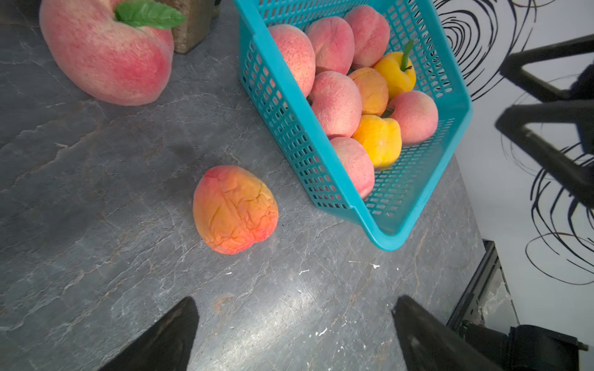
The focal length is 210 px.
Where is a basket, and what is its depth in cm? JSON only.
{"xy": [385, 237], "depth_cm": 18.2}
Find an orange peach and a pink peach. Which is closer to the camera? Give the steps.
Orange peach: pixel (234, 209), depth ~ 15.9 cm
Pink peach: pixel (105, 57), depth ~ 13.1 cm
Depths: 13.1 < 15.9
Closer to the camera: pink peach
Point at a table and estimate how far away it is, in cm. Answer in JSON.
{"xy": [96, 192], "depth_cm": 16.6}
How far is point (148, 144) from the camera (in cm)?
19.0
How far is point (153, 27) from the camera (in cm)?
14.7
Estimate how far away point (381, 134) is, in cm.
26.3
